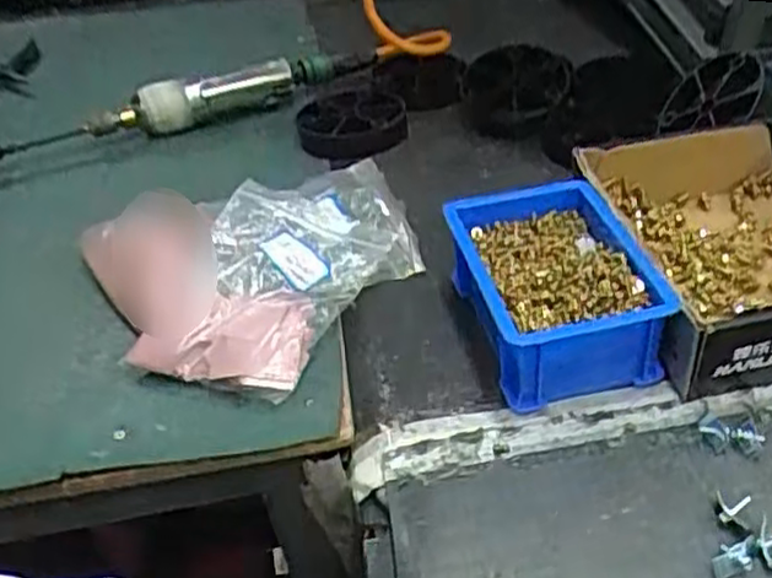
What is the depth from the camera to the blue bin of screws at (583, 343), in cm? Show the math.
Edges: (540, 184), (588, 395)
Actual span parallel to the image plane ≈ 12.6 cm
Span in pixels = √((588 - 540)² + (395 - 184)²) = 216 px
Focal length ≈ 820 px
Depth = focal length · actual span / span in pixels = 820 · 12.6 / 216 = 47.8 cm
